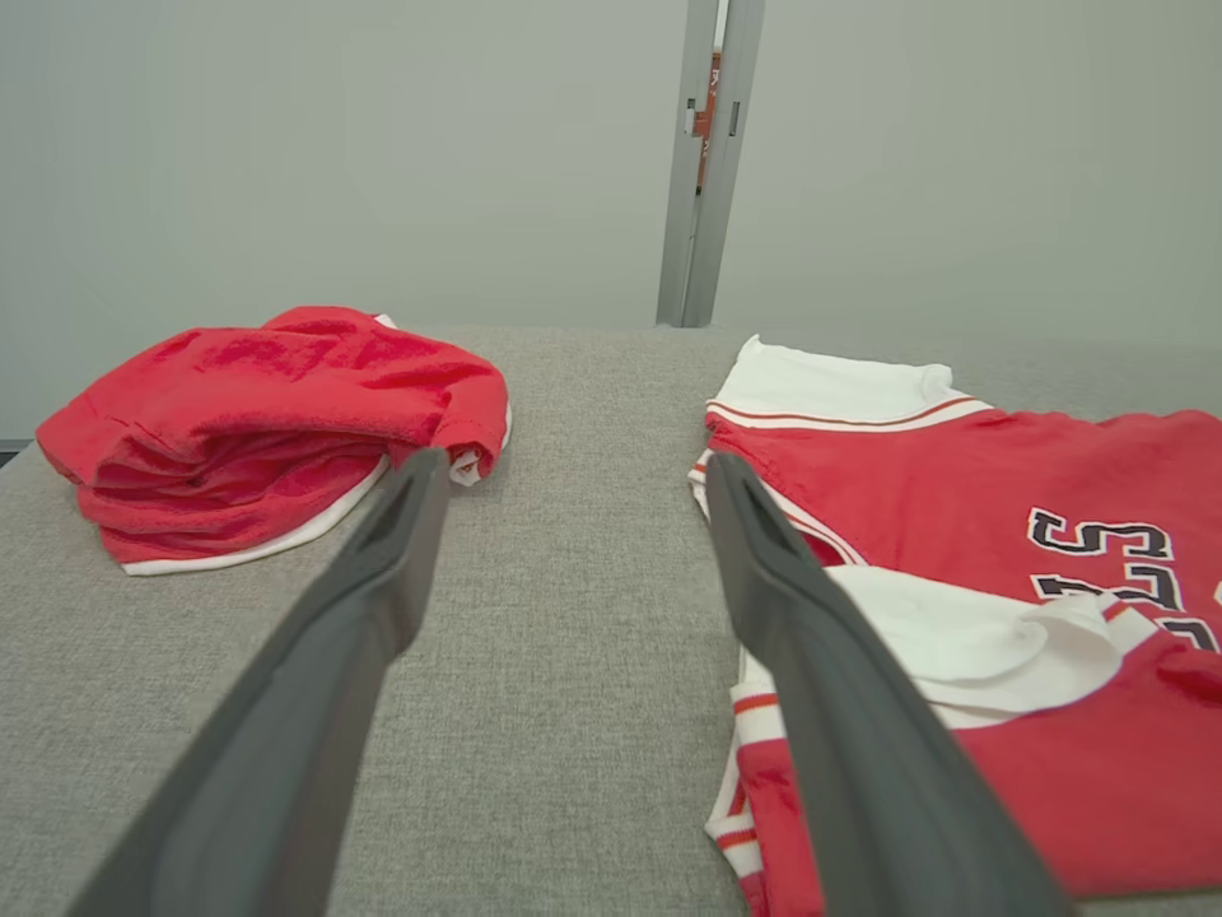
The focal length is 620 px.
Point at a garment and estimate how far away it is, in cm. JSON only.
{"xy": [232, 437], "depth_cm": 25.3}
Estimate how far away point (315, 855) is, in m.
0.061
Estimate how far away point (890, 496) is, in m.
0.282
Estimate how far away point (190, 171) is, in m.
0.681
